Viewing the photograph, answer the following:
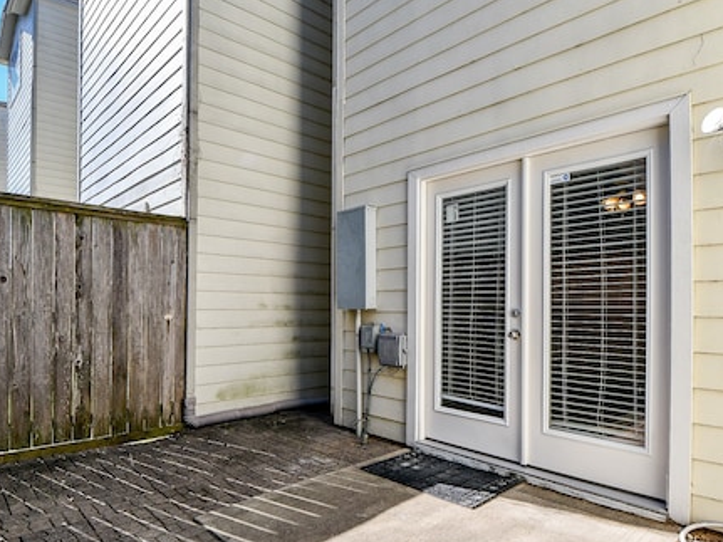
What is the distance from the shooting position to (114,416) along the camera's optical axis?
370 cm

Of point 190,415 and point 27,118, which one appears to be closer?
point 190,415

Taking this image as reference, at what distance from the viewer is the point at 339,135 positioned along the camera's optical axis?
14.4 ft

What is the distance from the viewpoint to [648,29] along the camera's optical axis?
2674mm

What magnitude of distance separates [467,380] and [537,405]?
526 mm

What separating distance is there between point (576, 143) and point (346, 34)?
2.44 meters

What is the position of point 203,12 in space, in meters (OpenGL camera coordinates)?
(-1.50, 2.43, -4.60)

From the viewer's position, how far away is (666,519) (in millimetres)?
2394

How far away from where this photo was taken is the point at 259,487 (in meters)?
2.81

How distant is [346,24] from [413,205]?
1899 millimetres

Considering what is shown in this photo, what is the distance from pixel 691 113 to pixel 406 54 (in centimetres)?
205

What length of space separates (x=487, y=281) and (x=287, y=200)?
8.52 feet

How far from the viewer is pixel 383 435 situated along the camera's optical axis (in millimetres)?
3835

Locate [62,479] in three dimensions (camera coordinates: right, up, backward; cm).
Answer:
(-193, -134, -288)

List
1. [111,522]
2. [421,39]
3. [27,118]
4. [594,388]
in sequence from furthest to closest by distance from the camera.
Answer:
1. [27,118]
2. [421,39]
3. [594,388]
4. [111,522]

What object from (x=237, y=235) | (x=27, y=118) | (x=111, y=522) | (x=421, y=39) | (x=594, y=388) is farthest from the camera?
(x=27, y=118)

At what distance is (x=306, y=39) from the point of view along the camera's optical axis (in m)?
5.48

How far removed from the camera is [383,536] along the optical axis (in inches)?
86.9

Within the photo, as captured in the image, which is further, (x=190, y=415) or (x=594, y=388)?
(x=190, y=415)

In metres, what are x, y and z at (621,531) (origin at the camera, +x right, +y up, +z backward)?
(1.23, -1.24, -2.30)

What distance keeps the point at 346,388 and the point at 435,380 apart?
36.5 inches

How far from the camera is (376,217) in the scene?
4.02 m

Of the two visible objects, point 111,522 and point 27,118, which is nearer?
point 111,522
